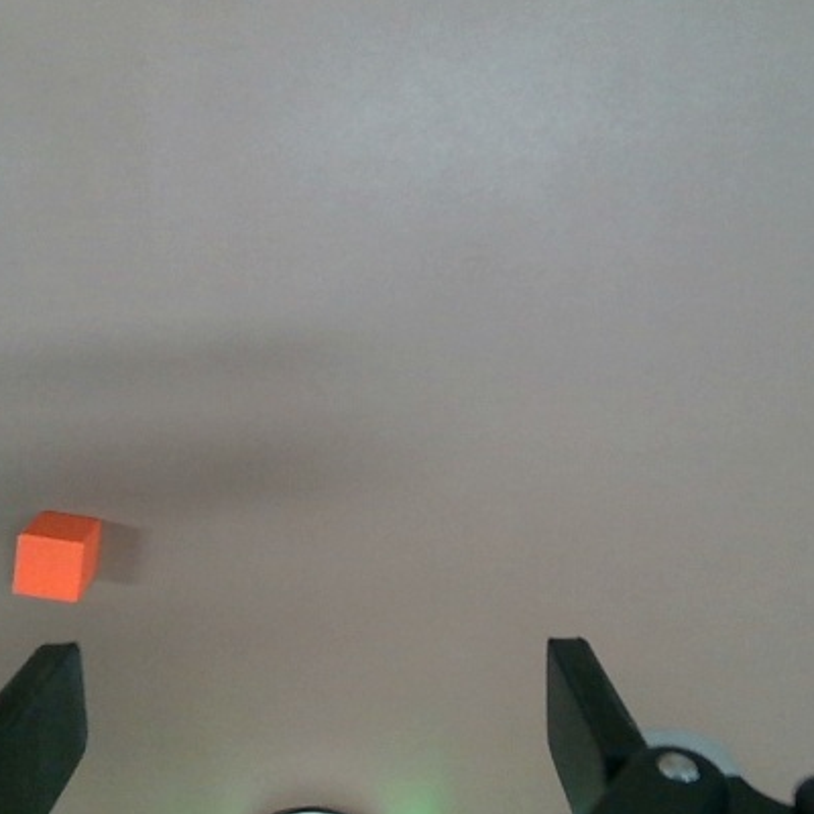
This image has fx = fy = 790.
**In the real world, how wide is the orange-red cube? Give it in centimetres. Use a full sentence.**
The estimated width of the orange-red cube is 5.9 cm.

